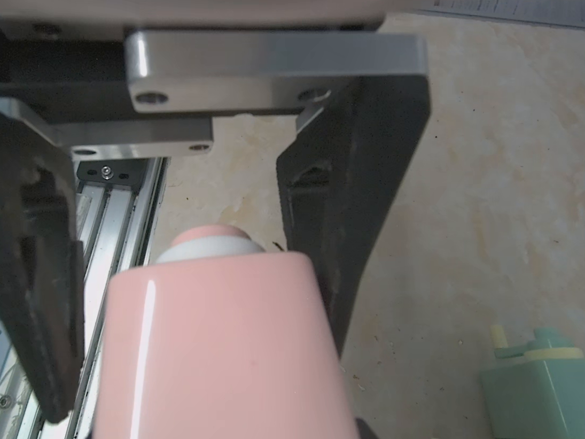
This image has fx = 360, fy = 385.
The spot at pixel (x=388, y=414) has a depth from the camera of 319 millimeters.
From the lens, the spot at pixel (x=387, y=399) is about 324 millimeters away.
Relative to the camera, the spot at pixel (x=234, y=72) sits at a depth of 75 millimeters.
